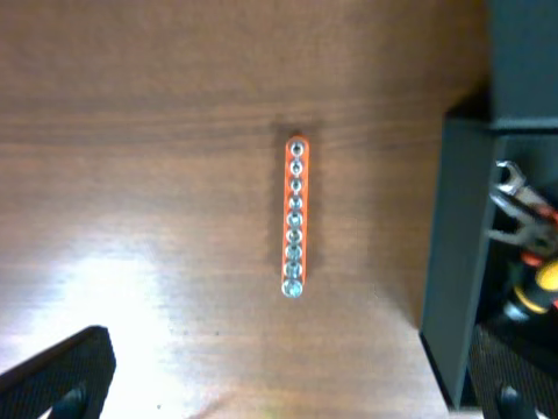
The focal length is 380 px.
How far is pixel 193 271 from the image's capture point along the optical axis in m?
0.318

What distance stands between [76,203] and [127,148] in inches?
2.64

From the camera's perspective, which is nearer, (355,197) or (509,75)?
(509,75)

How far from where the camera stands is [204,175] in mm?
290

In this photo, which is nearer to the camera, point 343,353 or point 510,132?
point 510,132

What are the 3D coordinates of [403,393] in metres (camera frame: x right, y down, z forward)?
(0.113, 0.167, 0.336)

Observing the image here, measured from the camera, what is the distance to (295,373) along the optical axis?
34.1 cm

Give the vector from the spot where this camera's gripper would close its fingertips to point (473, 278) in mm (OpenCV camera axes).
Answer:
(109, 6, 117)

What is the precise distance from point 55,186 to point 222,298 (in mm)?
162

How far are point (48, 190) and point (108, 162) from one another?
60 millimetres

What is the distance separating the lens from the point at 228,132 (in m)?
0.277

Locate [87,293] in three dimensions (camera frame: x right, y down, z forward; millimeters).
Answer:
(-168, 74, 338)

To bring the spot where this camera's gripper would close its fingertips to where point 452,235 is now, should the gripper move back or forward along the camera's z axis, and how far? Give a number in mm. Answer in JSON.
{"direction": "forward", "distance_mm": 150}

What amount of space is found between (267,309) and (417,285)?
0.412ft

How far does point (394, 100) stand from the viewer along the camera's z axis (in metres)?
0.257

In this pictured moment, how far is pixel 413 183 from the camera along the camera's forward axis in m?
0.273

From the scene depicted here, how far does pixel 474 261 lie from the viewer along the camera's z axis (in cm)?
21.0

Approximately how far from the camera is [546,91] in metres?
0.176

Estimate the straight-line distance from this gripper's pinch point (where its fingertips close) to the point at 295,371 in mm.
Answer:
270

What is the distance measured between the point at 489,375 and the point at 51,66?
1.049ft

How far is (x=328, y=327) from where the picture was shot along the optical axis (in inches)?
12.65

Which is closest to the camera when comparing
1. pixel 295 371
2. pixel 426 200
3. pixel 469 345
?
pixel 469 345

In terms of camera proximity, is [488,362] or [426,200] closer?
[488,362]

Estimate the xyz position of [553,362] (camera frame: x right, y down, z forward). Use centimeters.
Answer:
(5.1, 2.9, 6.8)

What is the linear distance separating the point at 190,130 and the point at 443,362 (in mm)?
244

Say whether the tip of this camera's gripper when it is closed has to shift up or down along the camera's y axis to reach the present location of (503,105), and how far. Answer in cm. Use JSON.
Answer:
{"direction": "up", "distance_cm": 8.5}

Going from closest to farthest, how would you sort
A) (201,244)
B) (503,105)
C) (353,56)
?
1. (503,105)
2. (353,56)
3. (201,244)
